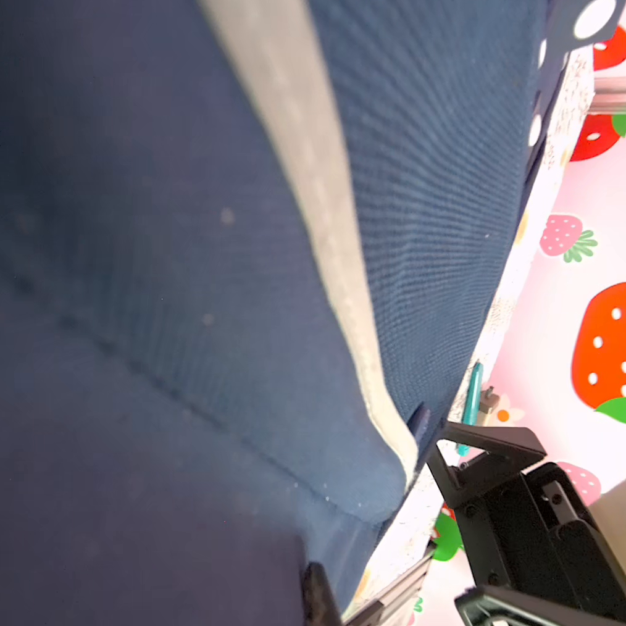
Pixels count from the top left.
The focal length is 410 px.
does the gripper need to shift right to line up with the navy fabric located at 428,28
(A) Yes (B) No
A
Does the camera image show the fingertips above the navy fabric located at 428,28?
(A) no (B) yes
A
